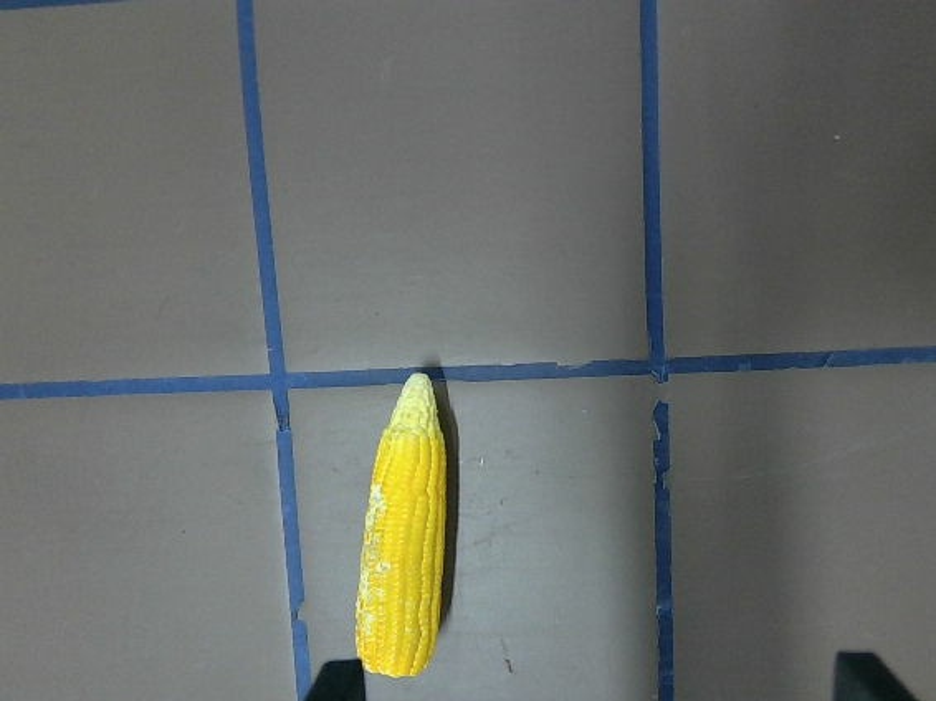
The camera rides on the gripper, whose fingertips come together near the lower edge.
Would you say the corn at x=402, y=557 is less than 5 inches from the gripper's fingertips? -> No.
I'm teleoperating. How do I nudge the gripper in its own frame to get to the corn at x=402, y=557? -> Left 3.6 inches; down 2.7 inches; forward 11.1 inches.
